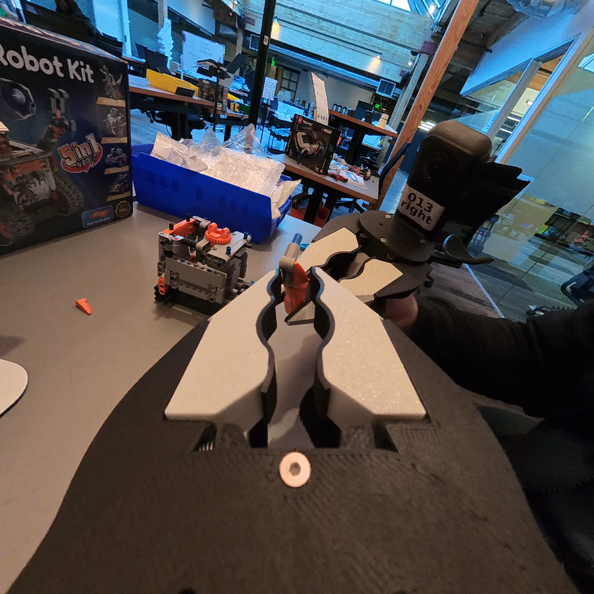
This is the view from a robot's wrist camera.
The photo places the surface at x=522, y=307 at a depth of 2.60 m.
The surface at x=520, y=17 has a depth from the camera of 4.21 m.
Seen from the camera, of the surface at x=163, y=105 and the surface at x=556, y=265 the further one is the surface at x=556, y=265.
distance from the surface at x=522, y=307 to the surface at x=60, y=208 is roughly 3.51 m
